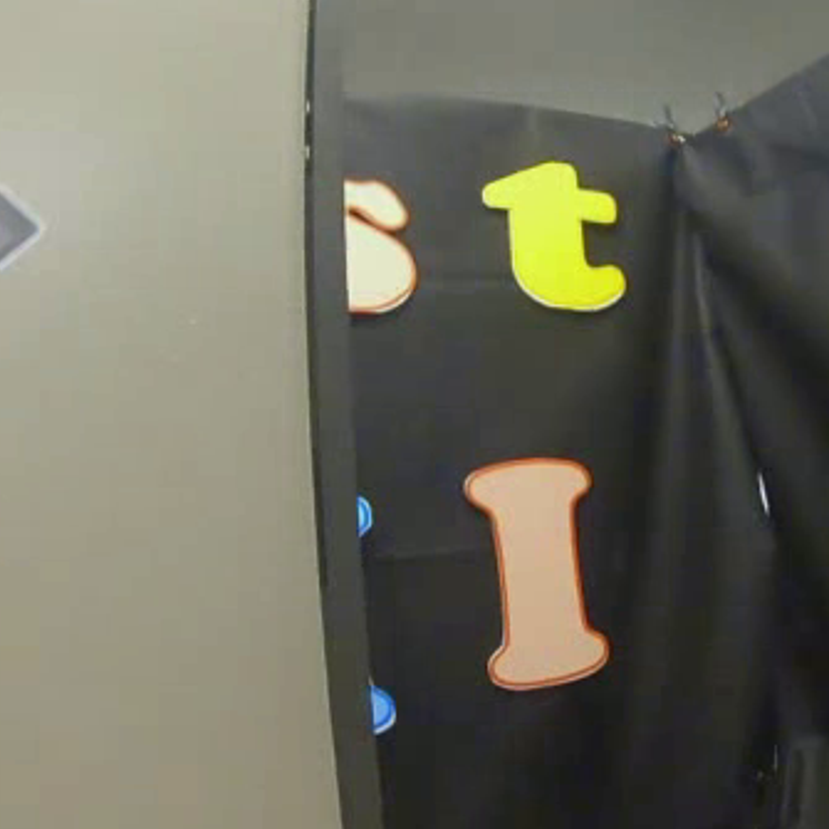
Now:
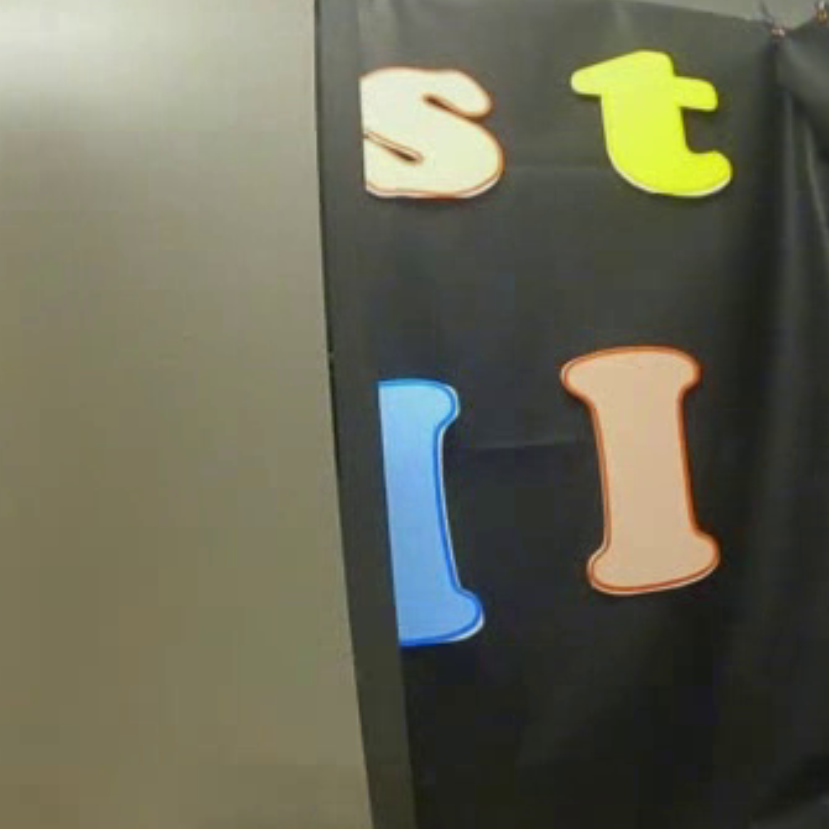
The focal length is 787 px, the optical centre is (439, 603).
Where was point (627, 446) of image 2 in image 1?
[524, 552]
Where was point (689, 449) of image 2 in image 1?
[580, 552]
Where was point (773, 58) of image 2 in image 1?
[671, 167]
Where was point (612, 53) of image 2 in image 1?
[522, 164]
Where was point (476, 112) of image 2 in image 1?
[393, 225]
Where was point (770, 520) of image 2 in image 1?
[655, 617]
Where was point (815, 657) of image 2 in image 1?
[699, 736]
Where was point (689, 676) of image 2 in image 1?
[583, 762]
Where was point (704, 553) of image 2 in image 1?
[595, 648]
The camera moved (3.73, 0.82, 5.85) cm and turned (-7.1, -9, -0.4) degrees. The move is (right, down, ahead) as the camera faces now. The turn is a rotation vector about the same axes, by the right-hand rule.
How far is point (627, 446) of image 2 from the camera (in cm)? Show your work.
Same point in image 1: (524, 552)
Lens distortion: too large to triangulate
Estimated depth ≈ 77.4 cm
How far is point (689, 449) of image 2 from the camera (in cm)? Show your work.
Same point in image 1: (580, 552)
Lens distortion: too large to triangulate
Estimated depth ≈ 78.7 cm
